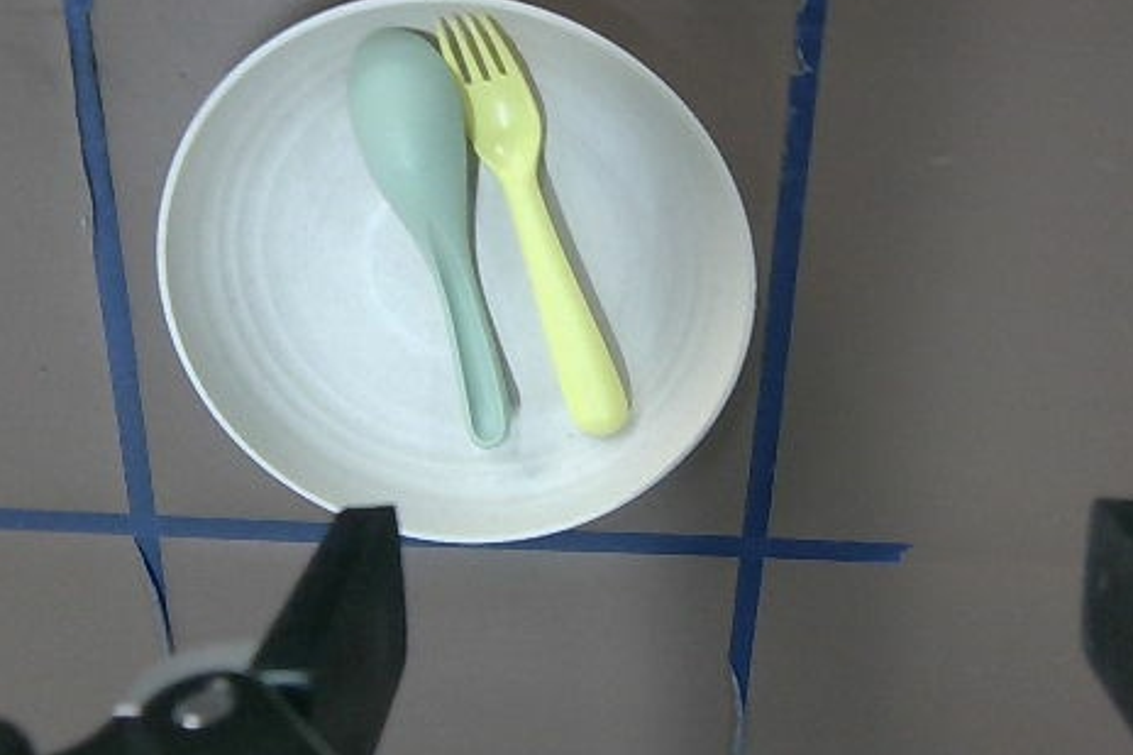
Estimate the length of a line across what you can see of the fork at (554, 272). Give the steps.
True size ≈ 15.7 cm
Opposite edges: (469, 16), (608, 433)
Apparent size = √((608 - 469)² + (433 - 16)²) = 440 px
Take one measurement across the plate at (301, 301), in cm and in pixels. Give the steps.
True size ≈ 19.8 cm
Opposite edges: (172, 168), (740, 363)
Apparent size = √((740 - 172)² + (363 - 168)²) = 601 px
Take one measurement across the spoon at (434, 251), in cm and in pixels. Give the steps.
True size ≈ 14.9 cm
Opposite edges: (390, 30), (472, 438)
Apparent size = √((472 - 390)² + (438 - 30)²) = 416 px
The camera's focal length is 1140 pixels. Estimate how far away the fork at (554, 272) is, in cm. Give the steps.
Depth = focal length · true size / apparent size = 1140 · 15.7 / 440 = 40.7 cm
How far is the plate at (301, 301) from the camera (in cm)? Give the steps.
Depth = focal length · true size / apparent size = 1140 · 19.8 / 601 = 37.6 cm
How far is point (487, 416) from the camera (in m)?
0.418
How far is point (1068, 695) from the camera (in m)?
0.493
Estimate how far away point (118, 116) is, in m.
0.385
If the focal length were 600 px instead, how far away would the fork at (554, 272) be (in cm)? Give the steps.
Depth = focal length · true size / apparent size = 600 · 15.7 / 440 = 21.4 cm
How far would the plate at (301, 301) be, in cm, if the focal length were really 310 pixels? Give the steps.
Depth = focal length · true size / apparent size = 310 · 19.8 / 601 = 10.2 cm
